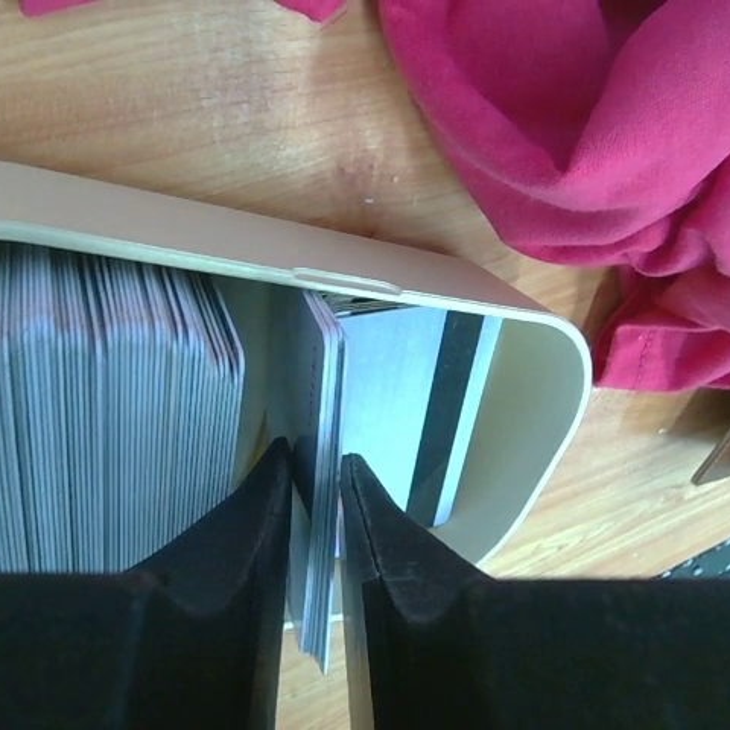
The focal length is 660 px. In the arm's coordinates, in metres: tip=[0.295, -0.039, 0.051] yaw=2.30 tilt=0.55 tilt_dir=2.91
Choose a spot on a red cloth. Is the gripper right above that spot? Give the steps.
Red cloth: at (683, 140)
Spot straight below the gripper: (252, 362)
Offset right in the image ≈ 0.060 m
Offset up in the image ≈ 0.069 m
Image right, in the arm's axes = (cos(yaw), sin(yaw)) = (cos(2.30), sin(2.30)) = (-0.666, 0.746)
Image up, in the arm's axes = (-sin(yaw), cos(yaw)) = (-0.746, -0.666)
Move = offset right × image right + offset up × image up = 0.060 × (-0.666, 0.746) + 0.069 × (-0.746, -0.666) = (-0.091, -0.001) m
New position = tip + move = (0.295, -0.039) + (-0.091, -0.001) = (0.204, -0.040) m
Distance to move = √((-0.091)² + (-0.001)²) = 0.091 m
Lined up (within 0.02 m)? 0.091 ≥ 0.02, so no
